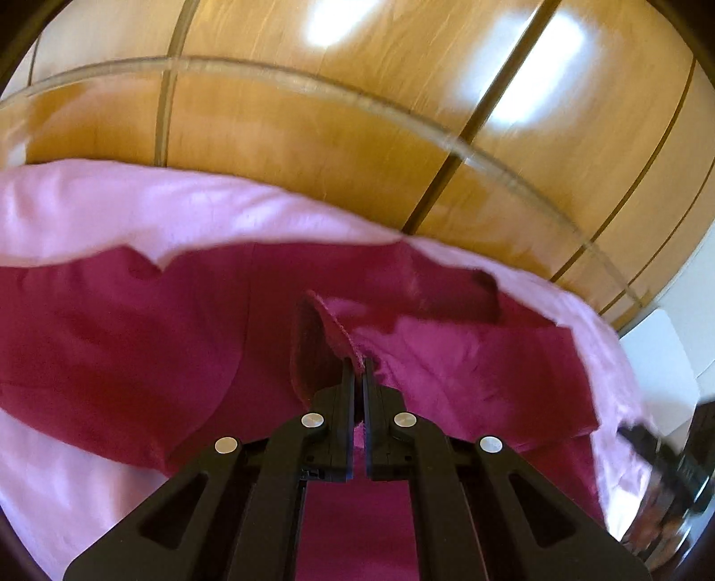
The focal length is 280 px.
pink bed (x, y): x=134, y=210
